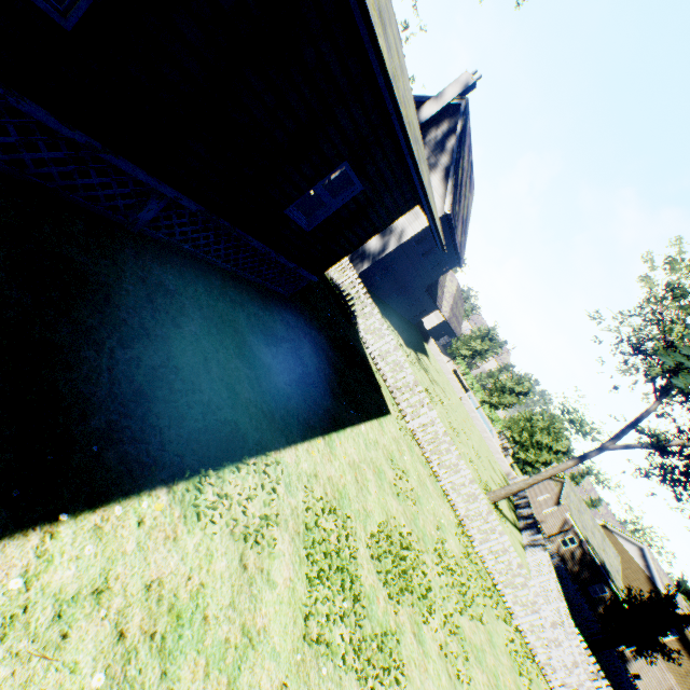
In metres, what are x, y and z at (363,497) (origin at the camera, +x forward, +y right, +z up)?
(7.75, 0.42, -3.43)

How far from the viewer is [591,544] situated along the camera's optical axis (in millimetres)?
37125

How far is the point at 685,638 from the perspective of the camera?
1304 inches

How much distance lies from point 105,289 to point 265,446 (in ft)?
10.9

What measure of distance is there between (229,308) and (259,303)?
1.41 meters

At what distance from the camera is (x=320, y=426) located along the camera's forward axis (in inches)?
308

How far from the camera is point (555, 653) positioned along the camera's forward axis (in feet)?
37.7

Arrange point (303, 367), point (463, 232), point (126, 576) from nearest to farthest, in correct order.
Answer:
point (126, 576) → point (303, 367) → point (463, 232)

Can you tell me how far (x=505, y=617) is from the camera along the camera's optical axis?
11414 millimetres

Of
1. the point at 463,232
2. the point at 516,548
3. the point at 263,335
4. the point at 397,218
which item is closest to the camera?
the point at 263,335

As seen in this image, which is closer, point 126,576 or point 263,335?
point 126,576

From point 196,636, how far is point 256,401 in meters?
3.41

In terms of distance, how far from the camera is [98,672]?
8.72 ft

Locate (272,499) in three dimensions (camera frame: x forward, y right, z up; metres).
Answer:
(5.21, -1.10, -2.34)

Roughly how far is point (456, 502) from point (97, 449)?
502 inches

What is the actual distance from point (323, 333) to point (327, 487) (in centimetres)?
574

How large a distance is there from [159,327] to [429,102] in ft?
76.4

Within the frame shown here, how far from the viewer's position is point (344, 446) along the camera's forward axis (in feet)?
27.2

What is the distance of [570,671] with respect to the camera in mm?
11281

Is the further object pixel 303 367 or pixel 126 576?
pixel 303 367

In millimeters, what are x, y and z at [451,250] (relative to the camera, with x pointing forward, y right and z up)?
(26516, 8162, 7250)

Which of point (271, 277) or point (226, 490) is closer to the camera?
point (226, 490)

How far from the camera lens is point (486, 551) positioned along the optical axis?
494 inches
